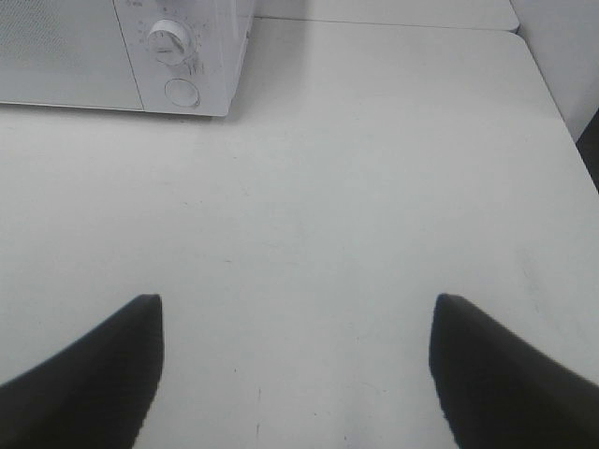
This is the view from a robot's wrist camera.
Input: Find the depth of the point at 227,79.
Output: 49.9 cm
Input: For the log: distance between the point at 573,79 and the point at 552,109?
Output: 4.1 cm
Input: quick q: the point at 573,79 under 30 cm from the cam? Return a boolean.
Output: false
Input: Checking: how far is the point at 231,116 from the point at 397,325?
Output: 30.5 cm
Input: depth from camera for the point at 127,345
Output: 9.5 cm
